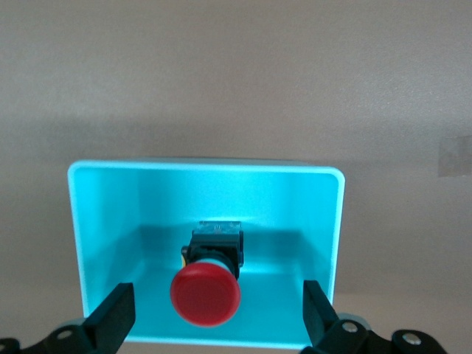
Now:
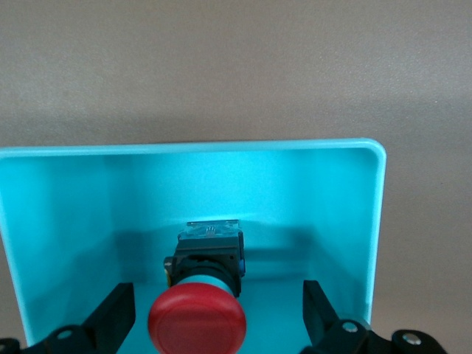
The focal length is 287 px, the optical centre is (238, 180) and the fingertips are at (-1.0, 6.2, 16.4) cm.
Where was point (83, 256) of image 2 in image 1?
[119, 241]
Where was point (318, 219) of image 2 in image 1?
[302, 225]
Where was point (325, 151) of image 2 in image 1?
[304, 174]
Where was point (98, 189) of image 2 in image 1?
[131, 192]
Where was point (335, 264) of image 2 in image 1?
[313, 260]
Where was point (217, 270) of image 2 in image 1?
[222, 257]
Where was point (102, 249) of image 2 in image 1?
[132, 238]
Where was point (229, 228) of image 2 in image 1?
[233, 227]
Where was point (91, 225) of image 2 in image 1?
[126, 218]
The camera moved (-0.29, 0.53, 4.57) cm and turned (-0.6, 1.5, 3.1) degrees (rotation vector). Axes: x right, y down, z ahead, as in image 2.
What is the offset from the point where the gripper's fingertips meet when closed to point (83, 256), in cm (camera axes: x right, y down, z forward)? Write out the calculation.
Match in image 1: (119, 241)
Lens distortion: small
Without the rotation = (119, 241) rotated by (0.6, -1.5, -3.1) degrees = (114, 245)
Shift in x = 114 - 83 = 31 px
Pixels from centre = 114 - 238 = -124 px
Depth = (focal length · move right - pixels from centre · move ahead) / shift = (287 · (-0.29) - (-124) · 4.57) / 31 = (-83.23 - (-566.68)) / 31 = 483.45 / 31 = 15.6 cm
Right of the camera = (x - centre x) · depth / focal length = (83 - 238) · 15.6 / 287 = -8.4 cm
Down from the camera = (y - centre y) · depth / focal length = (256 - 180) · 15.6 / 287 = 4.1 cm
Offset = (right, down, depth) - fingertips = (-8.4, 4.1, 15.6) - (-1.0, 6.2, 16.4) = (-7.4, -2.1, -0.8) cm
Between the fingers? no
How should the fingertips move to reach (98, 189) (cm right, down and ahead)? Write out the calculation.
Match in image 1: (131, 192)
Lens distortion: small
Without the rotation = (131, 192) rotated by (0.6, -1.5, -3.1) degrees = (123, 195)
Shift in x = 123 - 98 = 25 px
Pixels from centre = 123 - 238 = -115 px
Depth = (focal length · move right - pixels from centre · move ahead) / shift = (287 · (-0.29) - (-115) · 4.57) / 25 = (-83.23 - (-525.55)) / 25 = 442.32 / 25 = 17.7 cm
Right of the camera = (x - centre x) · depth / focal length = (98 - 238) · 17.7 / 287 = -8.6 cm
Down from the camera = (y - centre y) · depth / focal length = (189 - 180) · 17.7 / 287 = 0.6 cm
Offset = (right, down, depth) - fingertips = (-8.6, 0.6, 17.7) - (-1.0, 6.2, 16.4) = (-7.6, -5.6, 1.3) cm
Between the fingers? no
